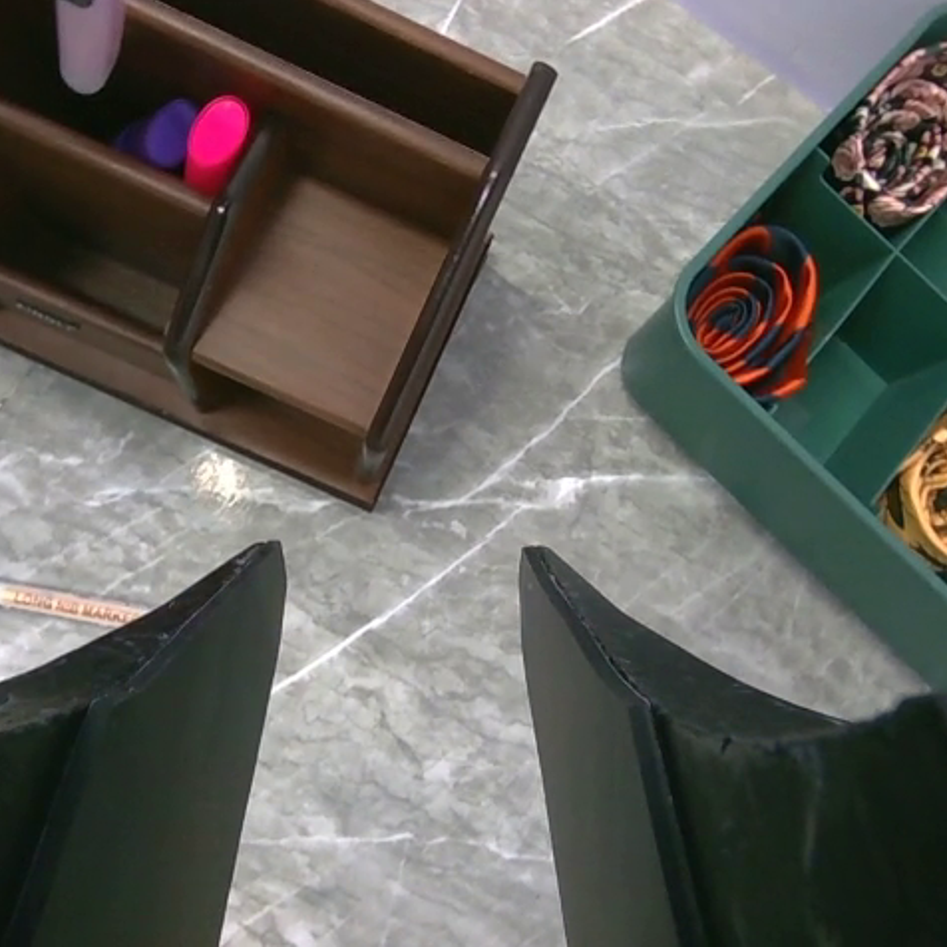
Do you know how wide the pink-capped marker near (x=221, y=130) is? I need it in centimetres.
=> Roughly 1.7 centimetres.
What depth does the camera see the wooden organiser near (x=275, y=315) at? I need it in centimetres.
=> Maybe 27.6 centimetres.
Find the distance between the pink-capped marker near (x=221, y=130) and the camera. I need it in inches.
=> 9.9 inches from the camera.
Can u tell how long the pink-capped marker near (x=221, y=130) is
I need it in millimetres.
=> Probably 32 millimetres.
